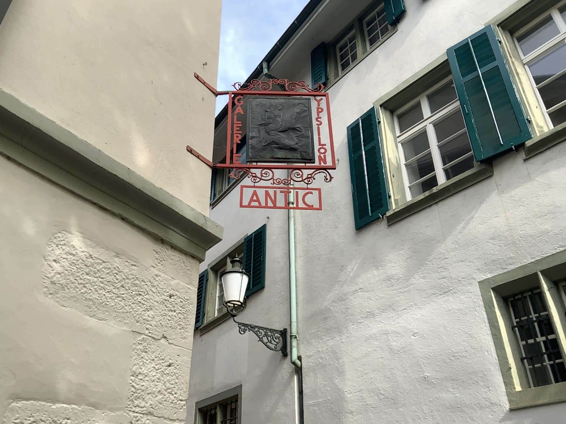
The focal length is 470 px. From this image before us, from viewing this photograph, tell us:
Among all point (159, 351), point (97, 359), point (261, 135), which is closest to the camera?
point (97, 359)

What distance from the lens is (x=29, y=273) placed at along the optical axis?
1.58 metres

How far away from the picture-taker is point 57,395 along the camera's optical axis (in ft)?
5.04

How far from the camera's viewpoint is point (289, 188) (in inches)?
103

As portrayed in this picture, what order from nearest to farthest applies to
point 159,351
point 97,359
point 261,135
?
1. point 97,359
2. point 159,351
3. point 261,135

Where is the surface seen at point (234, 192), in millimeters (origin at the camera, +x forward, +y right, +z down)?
(2582, -241, -110)

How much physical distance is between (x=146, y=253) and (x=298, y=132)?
1.20m

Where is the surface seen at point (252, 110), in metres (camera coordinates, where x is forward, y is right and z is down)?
(2.89, -0.16, -0.62)

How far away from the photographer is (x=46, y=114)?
185 centimetres

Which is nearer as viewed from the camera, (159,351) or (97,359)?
(97,359)

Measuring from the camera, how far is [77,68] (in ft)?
6.75

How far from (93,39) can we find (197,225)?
987 millimetres

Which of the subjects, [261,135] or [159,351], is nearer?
[159,351]

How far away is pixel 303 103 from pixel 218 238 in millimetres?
1075

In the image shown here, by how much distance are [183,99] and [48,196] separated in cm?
114

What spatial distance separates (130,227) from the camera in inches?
79.4

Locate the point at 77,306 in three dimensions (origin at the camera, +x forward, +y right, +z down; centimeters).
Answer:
(170, -72, 34)

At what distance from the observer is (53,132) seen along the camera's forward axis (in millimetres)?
1747

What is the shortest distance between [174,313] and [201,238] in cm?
41

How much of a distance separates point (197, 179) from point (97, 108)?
631 mm

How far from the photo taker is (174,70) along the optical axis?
2.68 meters

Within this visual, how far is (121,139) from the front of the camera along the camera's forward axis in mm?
2143
